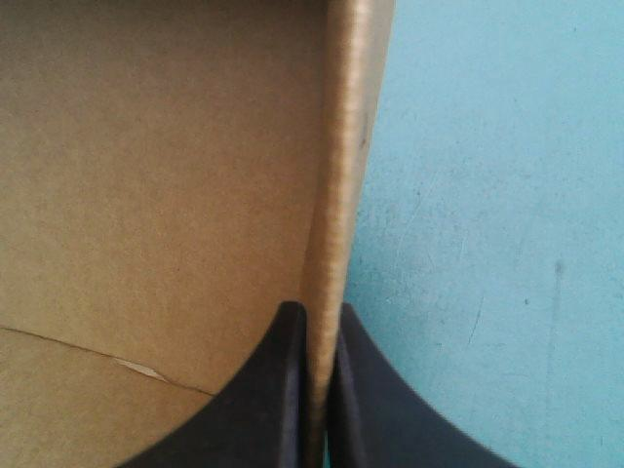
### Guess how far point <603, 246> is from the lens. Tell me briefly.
The depth is 0.371 m.

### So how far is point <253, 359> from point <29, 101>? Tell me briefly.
Best guess: 0.155 m.

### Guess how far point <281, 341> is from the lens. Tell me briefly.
About 0.097 m from the camera.

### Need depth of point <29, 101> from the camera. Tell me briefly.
Its depth is about 0.188 m.

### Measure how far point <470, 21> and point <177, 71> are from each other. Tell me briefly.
Roughly 0.341 m.

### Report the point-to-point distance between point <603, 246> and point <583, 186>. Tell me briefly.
I'd say 0.049 m.

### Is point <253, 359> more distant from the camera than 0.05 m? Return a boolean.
True

